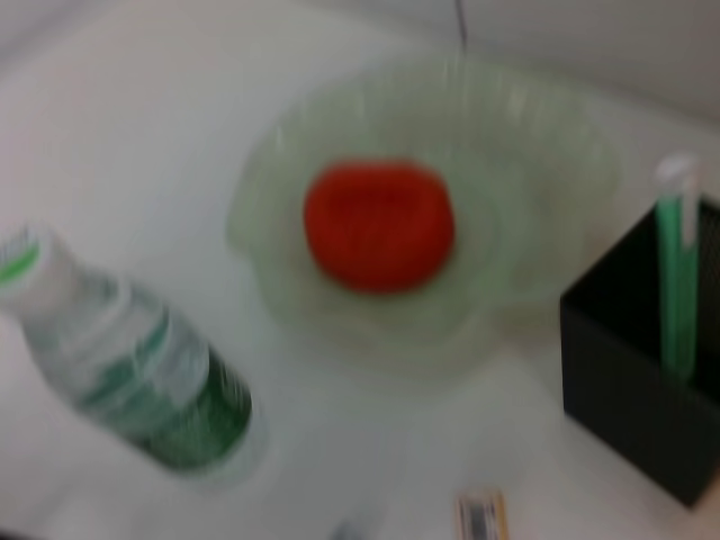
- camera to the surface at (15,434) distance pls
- 39.3 centimetres
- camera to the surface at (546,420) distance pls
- 33.2 centimetres
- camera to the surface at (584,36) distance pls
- 44.8 centimetres
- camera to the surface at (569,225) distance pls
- 38.6 centimetres
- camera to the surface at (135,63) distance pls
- 57.5 centimetres
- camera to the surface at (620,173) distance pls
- 40.2 centimetres
